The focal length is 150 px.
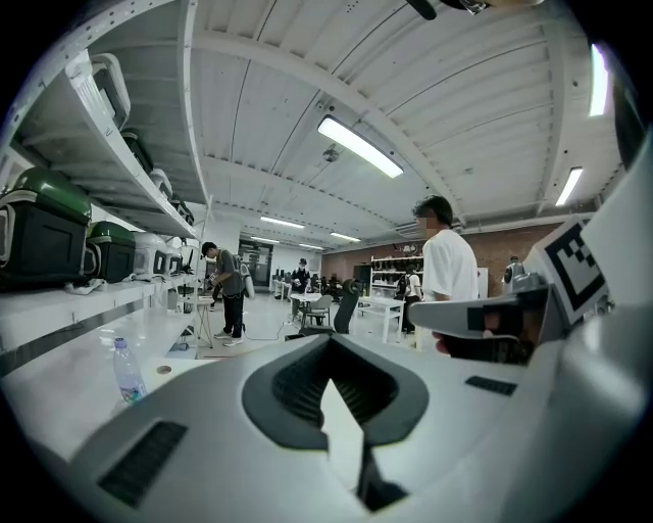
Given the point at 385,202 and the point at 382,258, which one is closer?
the point at 385,202

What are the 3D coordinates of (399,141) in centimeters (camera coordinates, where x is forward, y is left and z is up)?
(139.1, -82.2, 137.2)

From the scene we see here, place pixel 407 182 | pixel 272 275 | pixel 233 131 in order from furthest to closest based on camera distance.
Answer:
1. pixel 272 275
2. pixel 407 182
3. pixel 233 131

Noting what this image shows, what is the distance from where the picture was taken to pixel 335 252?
17.454 feet

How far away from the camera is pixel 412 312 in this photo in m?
0.143

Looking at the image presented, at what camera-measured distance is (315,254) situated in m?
5.190

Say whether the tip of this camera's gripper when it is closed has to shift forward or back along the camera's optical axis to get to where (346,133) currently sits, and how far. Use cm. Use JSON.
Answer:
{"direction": "forward", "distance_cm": 110.0}

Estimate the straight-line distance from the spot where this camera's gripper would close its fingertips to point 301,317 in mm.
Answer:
3760

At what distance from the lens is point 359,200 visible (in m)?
3.256

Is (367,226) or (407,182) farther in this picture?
(367,226)

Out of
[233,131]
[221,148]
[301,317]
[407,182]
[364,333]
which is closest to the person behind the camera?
[233,131]

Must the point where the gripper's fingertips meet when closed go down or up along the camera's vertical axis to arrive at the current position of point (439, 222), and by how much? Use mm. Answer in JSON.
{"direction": "up", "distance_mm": 288}

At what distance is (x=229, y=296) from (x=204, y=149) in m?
2.285

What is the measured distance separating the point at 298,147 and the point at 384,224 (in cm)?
312.6

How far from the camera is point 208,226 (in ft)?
11.930

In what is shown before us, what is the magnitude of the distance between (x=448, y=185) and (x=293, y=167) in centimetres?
268.7

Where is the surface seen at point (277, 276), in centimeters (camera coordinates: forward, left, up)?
(463.7, 154.5, -43.4)

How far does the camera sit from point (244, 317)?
3.095 meters

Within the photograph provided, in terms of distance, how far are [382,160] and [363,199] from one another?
1.661m

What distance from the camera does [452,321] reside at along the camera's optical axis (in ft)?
0.332

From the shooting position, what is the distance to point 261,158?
6.630 ft

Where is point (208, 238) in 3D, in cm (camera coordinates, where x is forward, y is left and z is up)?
(367.6, 330.4, 66.7)

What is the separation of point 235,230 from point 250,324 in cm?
274.9

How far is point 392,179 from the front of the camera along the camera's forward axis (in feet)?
7.669

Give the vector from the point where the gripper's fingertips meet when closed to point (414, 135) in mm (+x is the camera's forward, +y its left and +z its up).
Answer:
(1262, -1030, 1557)

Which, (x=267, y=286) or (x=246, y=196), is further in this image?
(x=267, y=286)

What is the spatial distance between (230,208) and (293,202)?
1.794 meters
